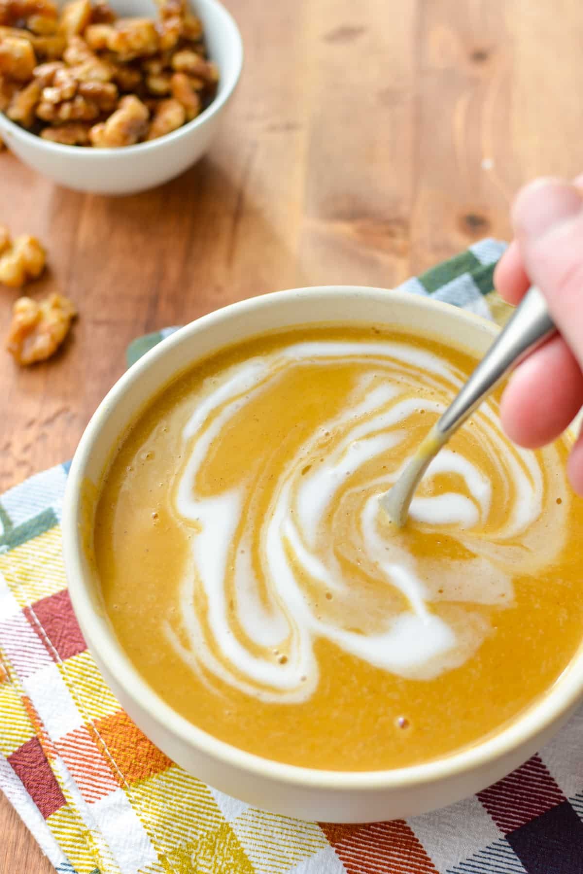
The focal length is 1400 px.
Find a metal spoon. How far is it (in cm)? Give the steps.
Location: (473, 394)
Opposite edges: (387, 513), (543, 298)
Size in the image = sqrt((543 - 387)**2 + (513 - 298)**2) = 266 px
Actual size ~ 5.9 cm
Distance from the camera = focal length * actual size / size in the image = 1400 * 5.9 / 266 = 31.1 cm
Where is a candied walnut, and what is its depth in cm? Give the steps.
Location: (39, 327)
Opposite edges: (13, 357), (65, 297)
Size in the image = sqrt((65 - 13)**2 + (357 - 297)**2) = 79 px
Actual size ~ 2.5 cm
Distance from the camera = focal length * actual size / size in the image = 1400 * 2.5 / 79 = 44.3 cm
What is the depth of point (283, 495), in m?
0.362
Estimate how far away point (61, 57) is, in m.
0.475
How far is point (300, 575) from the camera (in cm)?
35.0
